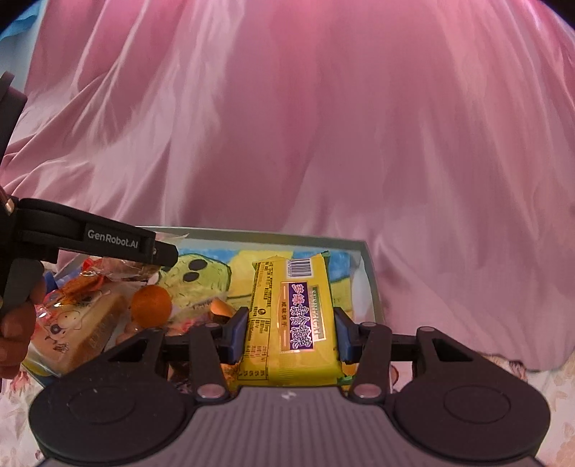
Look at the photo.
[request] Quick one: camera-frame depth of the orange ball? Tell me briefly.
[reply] The depth is 18.8 centimeters.
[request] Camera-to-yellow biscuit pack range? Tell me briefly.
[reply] 12.4 centimeters from the camera.
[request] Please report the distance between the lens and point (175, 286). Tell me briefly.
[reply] Point (175, 286) sits about 27.5 centimeters away.
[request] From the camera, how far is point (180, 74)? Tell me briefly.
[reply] I'd estimate 34.7 centimeters.
